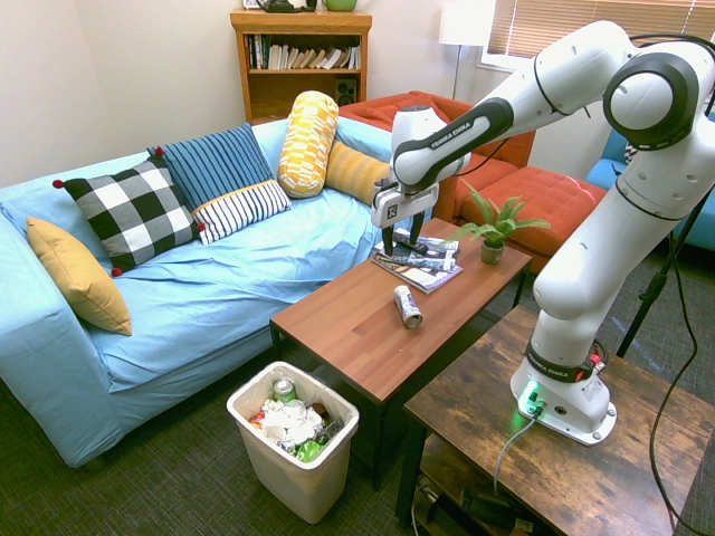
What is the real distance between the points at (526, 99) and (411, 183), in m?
0.243
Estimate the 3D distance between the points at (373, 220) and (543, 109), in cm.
42.3
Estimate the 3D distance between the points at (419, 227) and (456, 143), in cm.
36.7
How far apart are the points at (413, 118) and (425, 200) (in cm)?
22.5
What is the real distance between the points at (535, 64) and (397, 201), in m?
0.399
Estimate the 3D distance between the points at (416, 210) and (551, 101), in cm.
42.5
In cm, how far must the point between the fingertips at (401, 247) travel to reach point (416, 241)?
4.2
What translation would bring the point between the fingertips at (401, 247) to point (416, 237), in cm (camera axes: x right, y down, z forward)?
3.7, -2.6, 0.4
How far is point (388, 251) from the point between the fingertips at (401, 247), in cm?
4.9
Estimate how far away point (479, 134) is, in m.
0.734
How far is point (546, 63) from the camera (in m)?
0.663
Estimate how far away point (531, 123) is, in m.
0.714
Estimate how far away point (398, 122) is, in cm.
91.2
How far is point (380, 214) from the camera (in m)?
0.980
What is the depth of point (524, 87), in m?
0.691
